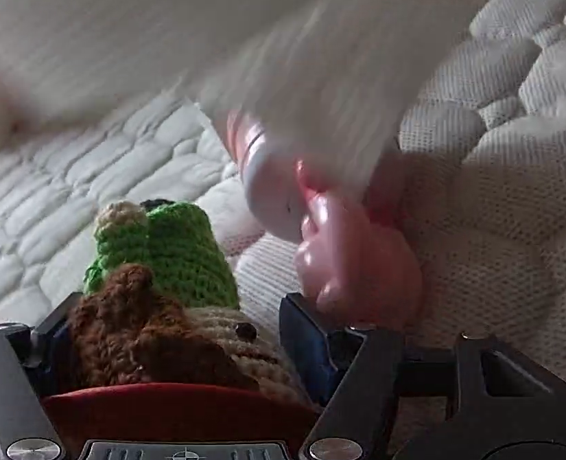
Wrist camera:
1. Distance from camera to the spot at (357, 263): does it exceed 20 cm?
No
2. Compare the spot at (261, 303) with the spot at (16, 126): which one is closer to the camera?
The spot at (261, 303)
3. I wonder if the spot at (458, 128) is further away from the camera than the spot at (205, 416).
Yes
